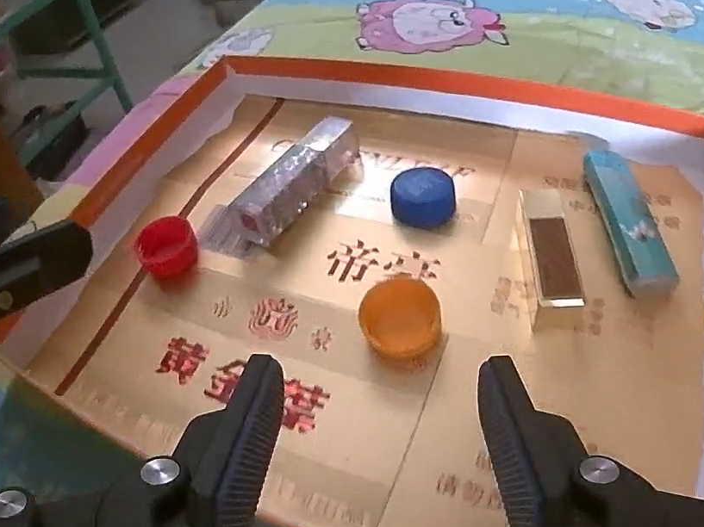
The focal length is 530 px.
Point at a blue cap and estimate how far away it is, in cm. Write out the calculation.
Position in the image: (420, 195)
Endpoints: (390, 197), (455, 197)
Span in pixels = 455 - 390 = 65 px
True span ≈ 2.9 cm
Distance = focal length * true span / span in pixels = 530 * 2.9 / 65 = 23.6 cm
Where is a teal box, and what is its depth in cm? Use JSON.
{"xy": [641, 252], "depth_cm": 20.1}
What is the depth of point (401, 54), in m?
0.360
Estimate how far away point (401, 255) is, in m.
0.229
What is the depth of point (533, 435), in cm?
8.7
